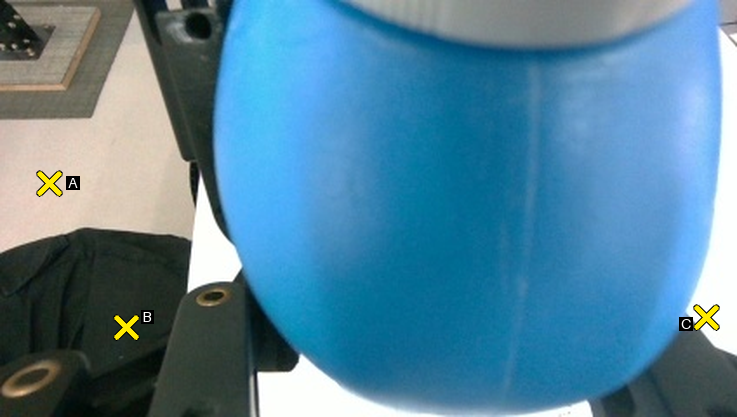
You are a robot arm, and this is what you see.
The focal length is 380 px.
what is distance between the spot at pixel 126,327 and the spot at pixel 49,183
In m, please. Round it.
1.08 m
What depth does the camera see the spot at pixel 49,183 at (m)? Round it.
1.14 m
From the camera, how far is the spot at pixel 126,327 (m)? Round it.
0.36 m
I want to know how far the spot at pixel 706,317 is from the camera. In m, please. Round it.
0.26 m
